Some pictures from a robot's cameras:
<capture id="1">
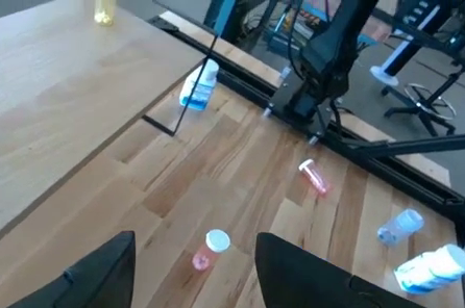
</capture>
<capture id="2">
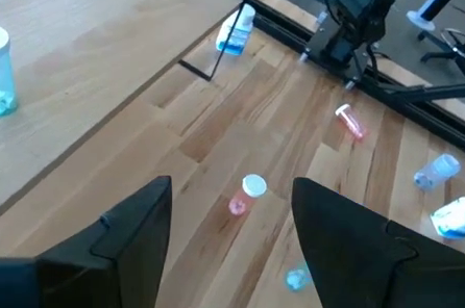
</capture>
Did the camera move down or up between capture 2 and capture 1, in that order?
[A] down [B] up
B
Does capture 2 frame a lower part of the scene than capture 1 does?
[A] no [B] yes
B
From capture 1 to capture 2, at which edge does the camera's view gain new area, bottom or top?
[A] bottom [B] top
A
